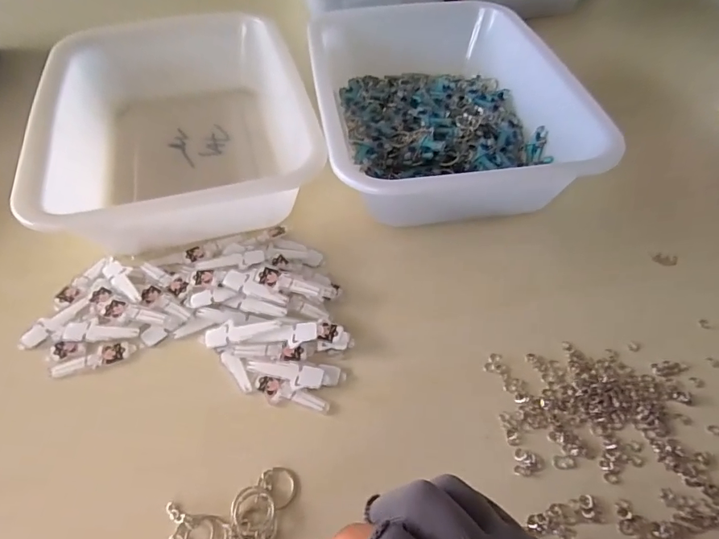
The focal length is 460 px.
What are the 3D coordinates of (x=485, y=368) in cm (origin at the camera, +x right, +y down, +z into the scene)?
(9.4, 7.4, 34.9)

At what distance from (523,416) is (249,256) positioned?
0.819 feet

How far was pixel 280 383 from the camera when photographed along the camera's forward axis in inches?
13.30

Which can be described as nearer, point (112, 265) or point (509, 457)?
point (509, 457)

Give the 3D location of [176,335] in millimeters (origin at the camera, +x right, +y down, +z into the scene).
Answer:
(-145, 52, 364)

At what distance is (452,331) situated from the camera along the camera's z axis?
1.210ft

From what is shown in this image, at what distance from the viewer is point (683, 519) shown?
0.284 meters

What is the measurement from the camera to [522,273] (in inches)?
16.10

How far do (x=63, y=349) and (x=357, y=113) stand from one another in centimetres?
37.4

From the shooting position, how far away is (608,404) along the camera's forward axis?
12.91 inches

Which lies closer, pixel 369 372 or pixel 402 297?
pixel 369 372

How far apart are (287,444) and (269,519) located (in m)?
0.047

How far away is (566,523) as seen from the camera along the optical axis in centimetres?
28.4

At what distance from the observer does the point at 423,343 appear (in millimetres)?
362

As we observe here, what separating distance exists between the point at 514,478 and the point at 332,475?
4.62 inches

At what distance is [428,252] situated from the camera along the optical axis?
0.427 m

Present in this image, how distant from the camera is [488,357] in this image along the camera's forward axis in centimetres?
35.4

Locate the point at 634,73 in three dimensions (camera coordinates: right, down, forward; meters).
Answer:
(0.469, -0.334, 0.798)

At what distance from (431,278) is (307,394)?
0.150m

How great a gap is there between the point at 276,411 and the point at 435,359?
12.3 centimetres

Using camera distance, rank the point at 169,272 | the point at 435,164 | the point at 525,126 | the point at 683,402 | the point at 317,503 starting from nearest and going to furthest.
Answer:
the point at 317,503 < the point at 683,402 < the point at 169,272 < the point at 435,164 < the point at 525,126

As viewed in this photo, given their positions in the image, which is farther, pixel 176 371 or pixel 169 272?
pixel 169 272

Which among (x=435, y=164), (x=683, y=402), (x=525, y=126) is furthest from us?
(x=525, y=126)
